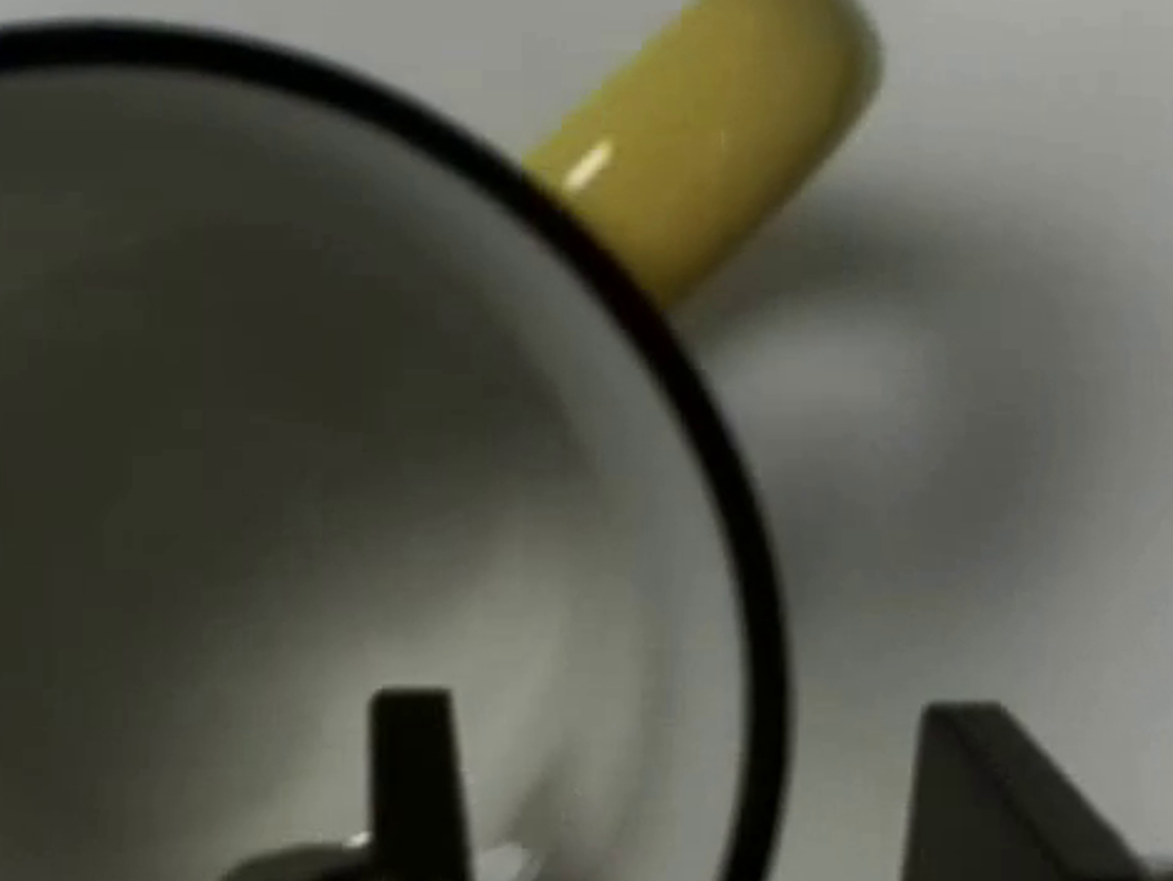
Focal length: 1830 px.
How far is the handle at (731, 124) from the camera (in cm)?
16.6
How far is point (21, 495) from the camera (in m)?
0.21
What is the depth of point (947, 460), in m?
0.22
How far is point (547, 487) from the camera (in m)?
0.20
